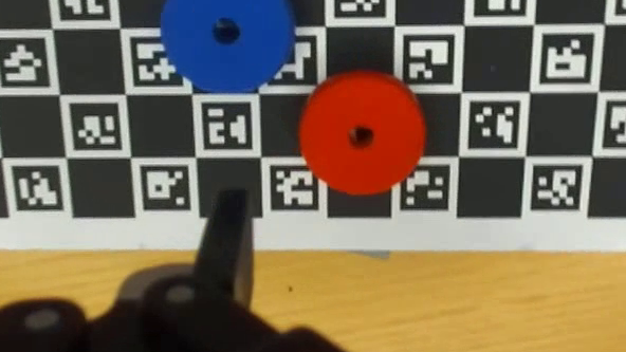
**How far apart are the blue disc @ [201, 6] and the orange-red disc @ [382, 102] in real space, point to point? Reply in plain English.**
About 5.7 centimeters.

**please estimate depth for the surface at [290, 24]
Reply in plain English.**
Its depth is about 21.3 centimeters.

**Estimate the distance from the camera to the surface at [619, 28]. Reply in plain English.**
It's roughly 22.0 centimeters from the lens.

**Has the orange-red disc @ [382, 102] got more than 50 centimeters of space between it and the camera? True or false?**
False

